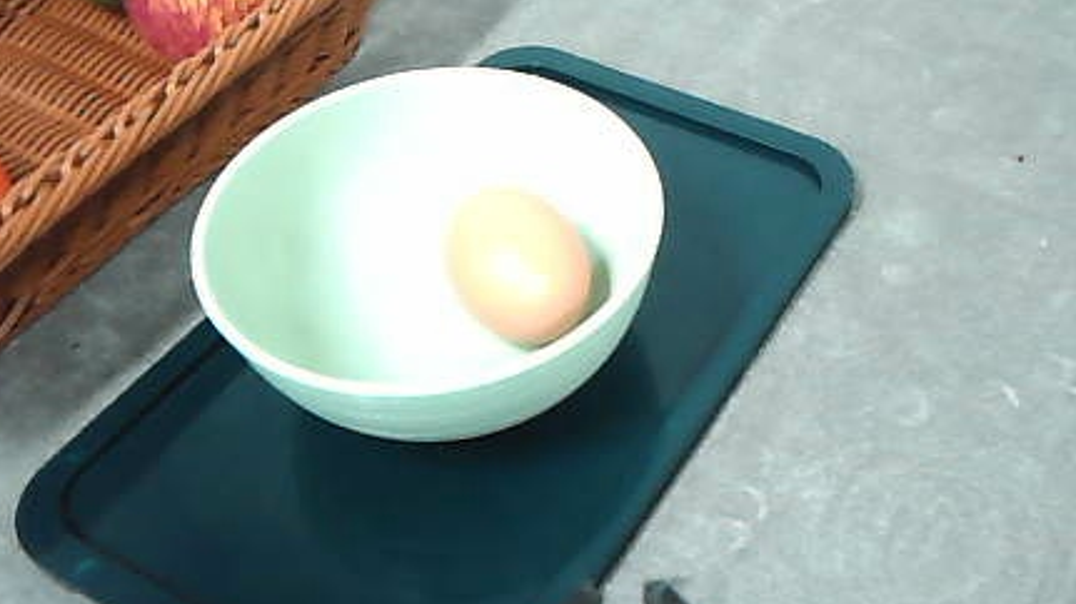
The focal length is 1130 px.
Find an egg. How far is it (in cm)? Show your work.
Position in the image: (520, 260)
Endpoints: (470, 313), (565, 217)
Size in pixels = sqrt((565 - 470)^2 + (313 - 217)^2) = 135 px
Actual size: about 4.2 cm
Distance from the camera = focal length * actual size / size in pixels = 1130 * 4.2 / 135 = 35.2 cm
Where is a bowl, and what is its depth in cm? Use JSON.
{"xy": [340, 290], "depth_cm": 36.0}
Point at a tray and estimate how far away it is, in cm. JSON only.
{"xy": [173, 502], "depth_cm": 33.4}
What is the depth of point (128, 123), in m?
0.362
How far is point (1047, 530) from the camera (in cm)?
32.2
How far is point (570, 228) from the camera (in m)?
0.353
